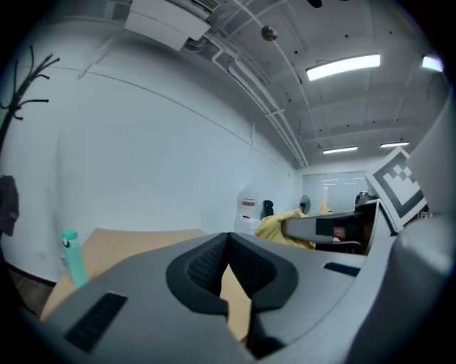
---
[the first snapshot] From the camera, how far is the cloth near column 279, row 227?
5.8 in
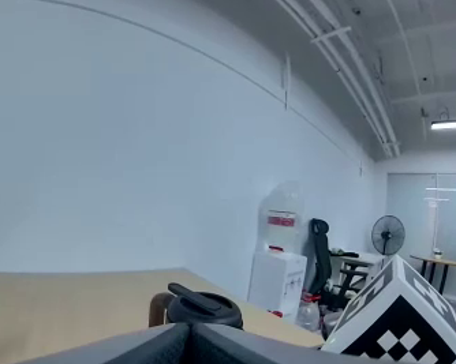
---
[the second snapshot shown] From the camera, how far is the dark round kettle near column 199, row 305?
8.7 in
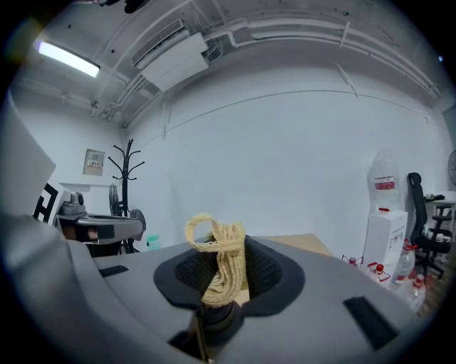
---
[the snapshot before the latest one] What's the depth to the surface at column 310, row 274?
85.5 in
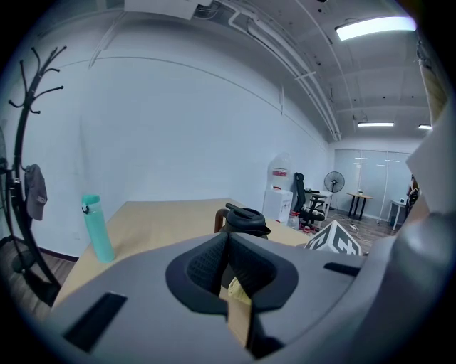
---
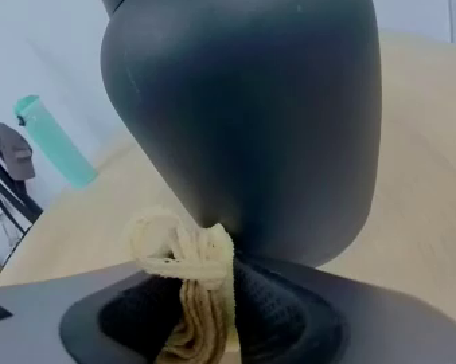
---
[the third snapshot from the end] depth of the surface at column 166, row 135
59.3 in
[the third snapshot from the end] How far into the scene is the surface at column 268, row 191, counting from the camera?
36.9 in
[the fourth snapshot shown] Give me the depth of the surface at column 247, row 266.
3.0 in
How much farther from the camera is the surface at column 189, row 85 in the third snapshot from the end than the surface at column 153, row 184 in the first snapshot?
22.1 in
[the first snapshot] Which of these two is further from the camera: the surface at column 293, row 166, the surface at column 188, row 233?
The surface at column 293, row 166
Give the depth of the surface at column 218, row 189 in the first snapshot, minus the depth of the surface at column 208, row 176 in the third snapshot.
12.6 in
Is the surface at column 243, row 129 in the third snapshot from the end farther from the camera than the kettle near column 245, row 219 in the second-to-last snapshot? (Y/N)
Y
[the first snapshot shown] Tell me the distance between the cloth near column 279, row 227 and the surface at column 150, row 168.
45.9 in
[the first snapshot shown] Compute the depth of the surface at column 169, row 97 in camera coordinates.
41.1 in
